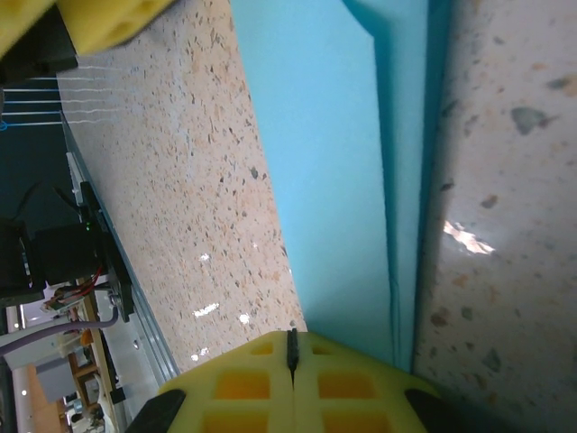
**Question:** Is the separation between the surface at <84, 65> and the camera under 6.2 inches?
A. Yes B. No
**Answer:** B. No

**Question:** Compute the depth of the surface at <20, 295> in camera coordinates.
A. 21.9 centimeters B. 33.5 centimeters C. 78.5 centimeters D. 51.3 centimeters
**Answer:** B. 33.5 centimeters

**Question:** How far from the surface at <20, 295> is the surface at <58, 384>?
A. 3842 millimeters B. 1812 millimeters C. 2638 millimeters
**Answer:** A. 3842 millimeters

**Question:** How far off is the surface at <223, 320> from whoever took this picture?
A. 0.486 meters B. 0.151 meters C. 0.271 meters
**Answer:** B. 0.151 meters

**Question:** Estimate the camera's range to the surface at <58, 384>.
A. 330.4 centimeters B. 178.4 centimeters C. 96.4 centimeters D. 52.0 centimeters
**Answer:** A. 330.4 centimeters

